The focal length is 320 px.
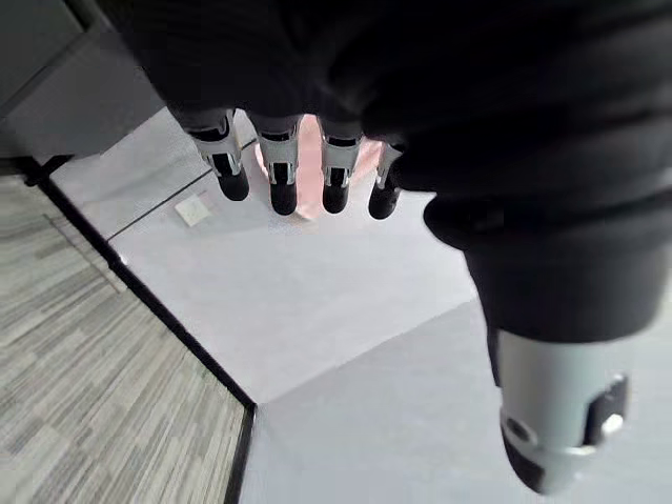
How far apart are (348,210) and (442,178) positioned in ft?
3.22

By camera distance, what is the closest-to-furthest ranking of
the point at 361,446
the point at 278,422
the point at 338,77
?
the point at 338,77 → the point at 361,446 → the point at 278,422

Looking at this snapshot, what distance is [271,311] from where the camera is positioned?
1.14 meters

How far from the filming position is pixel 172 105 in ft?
0.28

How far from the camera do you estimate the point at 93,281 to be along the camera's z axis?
969mm

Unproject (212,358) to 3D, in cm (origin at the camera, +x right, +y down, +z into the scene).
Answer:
(-45.6, 39.3, 118.4)

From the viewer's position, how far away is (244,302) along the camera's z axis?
112.1 centimetres

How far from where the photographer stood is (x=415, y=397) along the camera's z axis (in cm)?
95.1

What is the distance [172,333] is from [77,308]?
1.044ft

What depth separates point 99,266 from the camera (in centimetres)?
102.0

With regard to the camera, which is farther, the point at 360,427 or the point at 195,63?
the point at 360,427

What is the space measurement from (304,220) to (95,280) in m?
0.65

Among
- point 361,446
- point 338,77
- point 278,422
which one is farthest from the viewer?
point 278,422

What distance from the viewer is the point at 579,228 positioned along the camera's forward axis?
59 mm

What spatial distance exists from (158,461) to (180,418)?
0.14 m

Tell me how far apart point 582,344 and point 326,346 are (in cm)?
117.7

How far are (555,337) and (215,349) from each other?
1.25 meters

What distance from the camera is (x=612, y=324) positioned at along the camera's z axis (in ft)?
0.22

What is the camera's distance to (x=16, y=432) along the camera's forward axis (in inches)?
24.13

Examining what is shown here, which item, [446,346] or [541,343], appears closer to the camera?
[541,343]

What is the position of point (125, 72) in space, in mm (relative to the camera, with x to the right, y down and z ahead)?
(-402, -344, 632)

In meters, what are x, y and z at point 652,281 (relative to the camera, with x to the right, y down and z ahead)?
(0.063, 0.006, 0.062)
